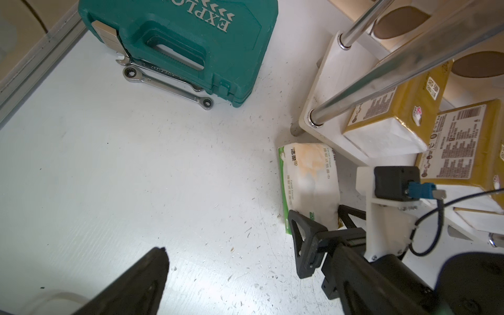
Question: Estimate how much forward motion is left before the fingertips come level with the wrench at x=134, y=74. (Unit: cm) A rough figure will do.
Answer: Something like 24 centimeters.

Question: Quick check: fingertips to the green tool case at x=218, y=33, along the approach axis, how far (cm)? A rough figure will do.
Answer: Looks like 25 centimeters.

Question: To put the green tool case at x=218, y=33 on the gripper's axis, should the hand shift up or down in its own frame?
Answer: Shift up.

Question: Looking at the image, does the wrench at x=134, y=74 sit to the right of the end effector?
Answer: no

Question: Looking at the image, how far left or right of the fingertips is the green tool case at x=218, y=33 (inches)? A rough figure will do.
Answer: That's 2 inches to the left.

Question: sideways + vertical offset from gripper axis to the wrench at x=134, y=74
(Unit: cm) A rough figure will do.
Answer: Go 18 centimeters to the left and 7 centimeters up.

